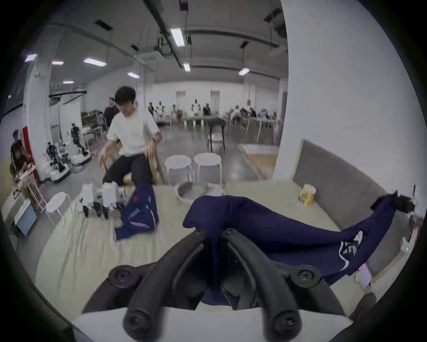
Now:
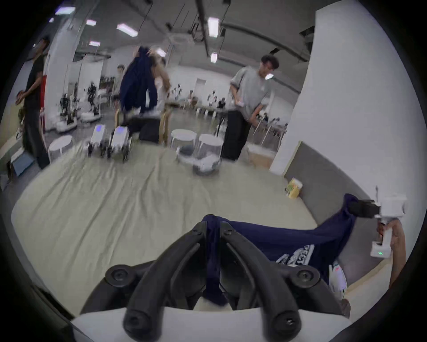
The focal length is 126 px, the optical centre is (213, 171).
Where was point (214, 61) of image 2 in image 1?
[188, 70]
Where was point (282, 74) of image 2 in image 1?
[257, 64]
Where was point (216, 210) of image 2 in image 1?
hidden
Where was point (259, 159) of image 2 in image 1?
[259, 159]
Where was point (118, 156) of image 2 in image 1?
[116, 213]
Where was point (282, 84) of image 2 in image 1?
[260, 75]
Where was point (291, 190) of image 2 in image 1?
[305, 199]
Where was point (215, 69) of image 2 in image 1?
[191, 78]
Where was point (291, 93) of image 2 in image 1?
[271, 80]
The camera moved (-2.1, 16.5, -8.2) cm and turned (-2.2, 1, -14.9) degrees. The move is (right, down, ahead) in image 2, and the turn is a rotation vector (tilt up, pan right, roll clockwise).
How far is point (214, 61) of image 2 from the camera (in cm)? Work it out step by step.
Same point in image 1: (188, 70)
Lens distortion: too large to triangulate
Estimated depth ≈ 524.0 cm
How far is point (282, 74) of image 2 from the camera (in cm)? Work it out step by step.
Same point in image 1: (257, 64)
Lens distortion: too large to triangulate
Estimated depth ≈ 496.6 cm
